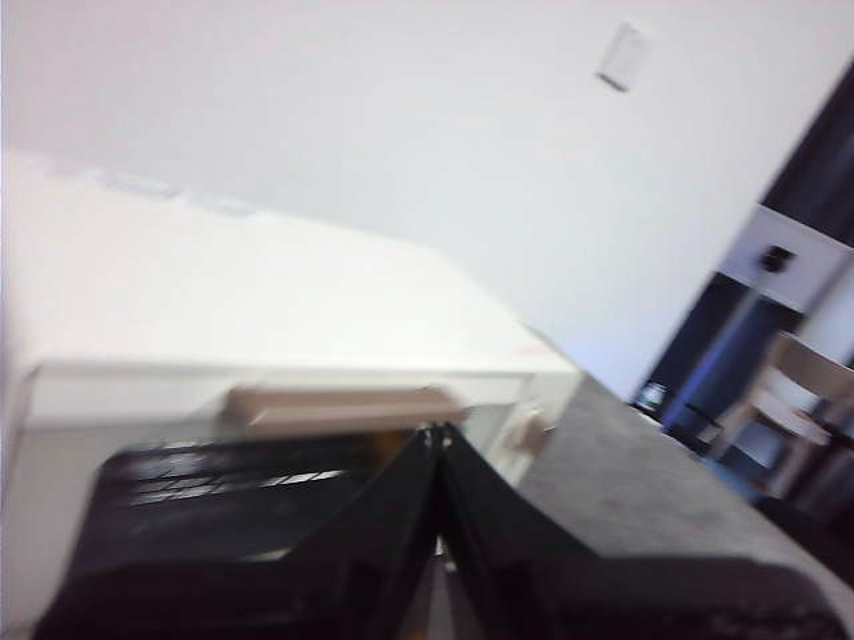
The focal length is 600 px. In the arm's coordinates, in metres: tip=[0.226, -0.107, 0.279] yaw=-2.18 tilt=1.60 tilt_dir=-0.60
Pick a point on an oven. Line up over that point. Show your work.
Oven: at (200, 514)
Where the gripper would land: below the image
Offset right in the image ≈ -0.072 m
Offset up in the image ≈ 0.245 m
Image right, in the arm's axes = (cos(yaw), sin(yaw)) = (cos(-2.18), sin(-2.18)) = (-0.572, -0.820)
Image up, in the arm's axes = (-sin(yaw), cos(yaw)) = (0.820, -0.572)
Move = offset right * image right + offset up * image up = -0.072 * (-0.572, -0.820) + 0.245 * (0.820, -0.572) = (0.242, -0.081) m
Goal = tip + move = (0.226, -0.107) + (0.242, -0.081) = (0.468, -0.188) m
Length of the move = sqrt(0.242^2 + (-0.081)^2) = 0.255 m
Already lined up (within 0.02 m)? 0.255 >= 0.02, so no
